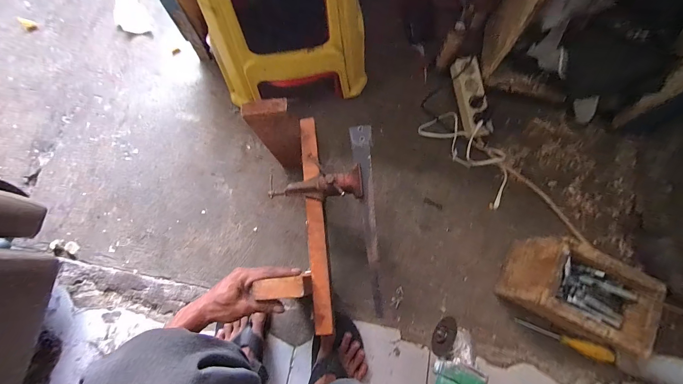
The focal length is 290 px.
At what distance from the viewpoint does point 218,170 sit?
0.747m

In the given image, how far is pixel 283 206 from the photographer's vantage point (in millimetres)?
714

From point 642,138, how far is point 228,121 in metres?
1.076

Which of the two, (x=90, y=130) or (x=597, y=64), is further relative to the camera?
(x=90, y=130)

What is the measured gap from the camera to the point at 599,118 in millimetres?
724

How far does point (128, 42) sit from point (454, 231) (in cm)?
106.1

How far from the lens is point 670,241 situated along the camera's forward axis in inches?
25.77

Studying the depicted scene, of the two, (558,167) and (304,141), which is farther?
(558,167)

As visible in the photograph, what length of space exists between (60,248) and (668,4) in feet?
4.507

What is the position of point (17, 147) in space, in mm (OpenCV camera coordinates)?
(-820, -112, 726)

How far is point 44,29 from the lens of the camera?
0.856 m

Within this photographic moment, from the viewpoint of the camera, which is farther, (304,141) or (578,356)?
(578,356)

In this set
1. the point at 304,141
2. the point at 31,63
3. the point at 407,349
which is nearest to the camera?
the point at 304,141

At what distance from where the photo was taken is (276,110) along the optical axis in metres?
0.488

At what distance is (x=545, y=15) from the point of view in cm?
57.9

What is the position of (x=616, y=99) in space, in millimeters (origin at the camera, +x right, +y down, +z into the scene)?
(657, -221, 686)

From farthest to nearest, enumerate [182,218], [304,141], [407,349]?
[182,218] > [407,349] > [304,141]

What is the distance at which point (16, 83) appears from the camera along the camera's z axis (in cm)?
80.1

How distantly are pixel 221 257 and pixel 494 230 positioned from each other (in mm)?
669

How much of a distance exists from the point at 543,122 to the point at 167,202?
988 millimetres

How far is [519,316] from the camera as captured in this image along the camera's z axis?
0.671m

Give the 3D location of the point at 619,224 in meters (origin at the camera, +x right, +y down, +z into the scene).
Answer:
(0.684, 0.080, 0.707)

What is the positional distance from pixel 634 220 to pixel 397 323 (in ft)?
2.111
